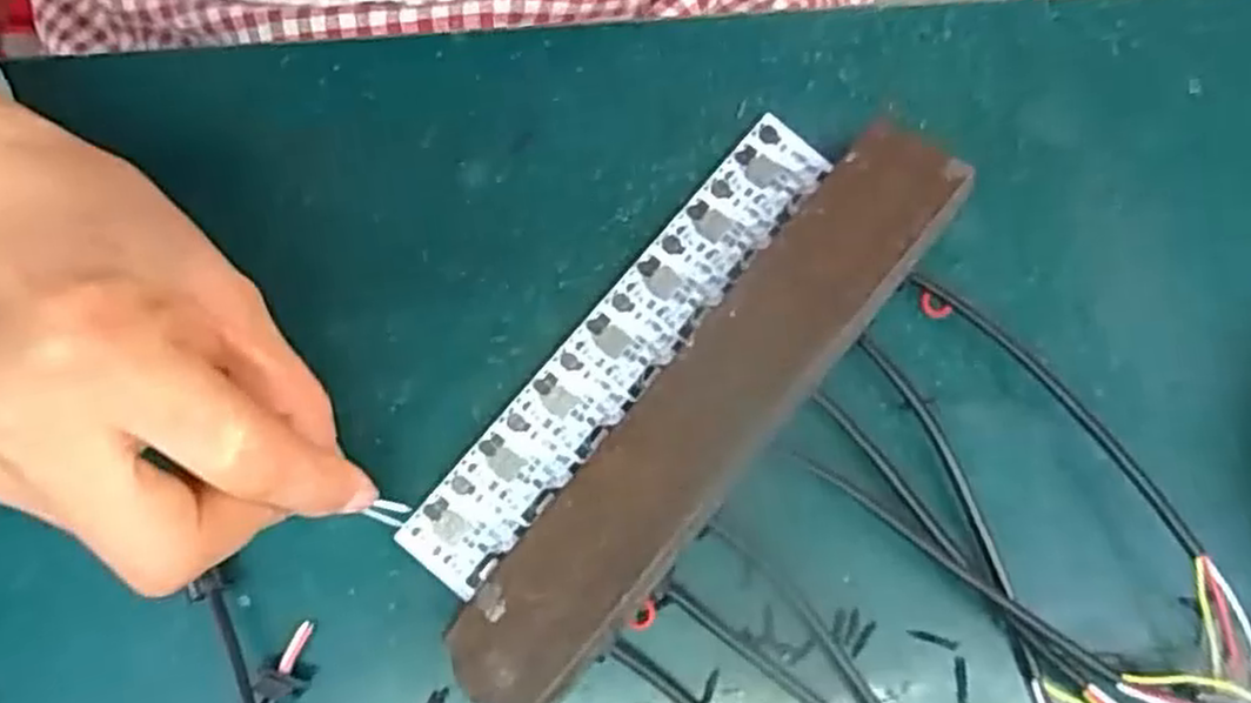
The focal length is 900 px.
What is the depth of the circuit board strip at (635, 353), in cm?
27.7
